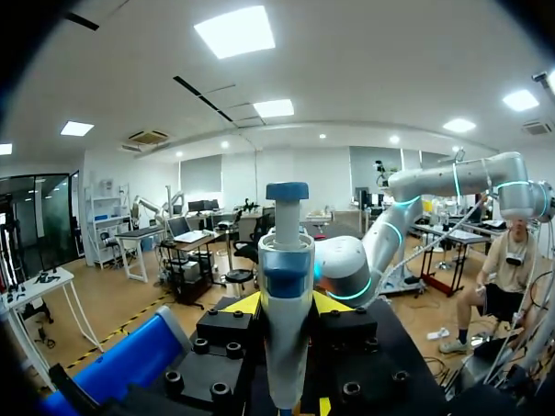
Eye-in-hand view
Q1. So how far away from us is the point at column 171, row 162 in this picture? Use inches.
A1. Approximately 216.7in

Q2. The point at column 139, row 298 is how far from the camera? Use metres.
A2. Approximately 1.868m

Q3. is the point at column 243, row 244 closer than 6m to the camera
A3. Yep

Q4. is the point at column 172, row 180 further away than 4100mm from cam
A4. Yep

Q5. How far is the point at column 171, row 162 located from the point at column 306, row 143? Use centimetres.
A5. Approximately 420.9cm

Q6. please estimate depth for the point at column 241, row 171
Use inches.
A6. Approximately 213.8in

